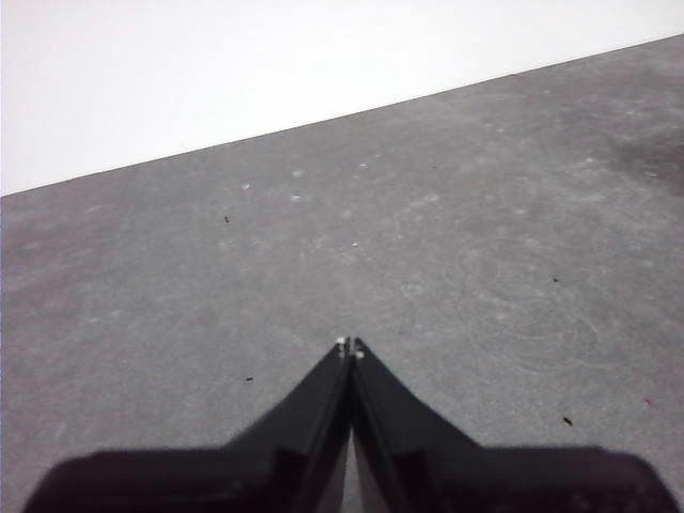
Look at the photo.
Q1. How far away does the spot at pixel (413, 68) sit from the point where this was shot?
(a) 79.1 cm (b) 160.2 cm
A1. (a)

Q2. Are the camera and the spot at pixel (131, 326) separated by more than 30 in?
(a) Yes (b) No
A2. (b)

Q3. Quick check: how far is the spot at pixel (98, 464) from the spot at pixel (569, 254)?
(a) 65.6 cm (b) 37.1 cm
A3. (b)

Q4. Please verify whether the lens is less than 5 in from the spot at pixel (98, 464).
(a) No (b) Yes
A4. (b)

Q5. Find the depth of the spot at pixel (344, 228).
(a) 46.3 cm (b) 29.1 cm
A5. (a)

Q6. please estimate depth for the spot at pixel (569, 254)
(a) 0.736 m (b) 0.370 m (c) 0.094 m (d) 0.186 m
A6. (b)

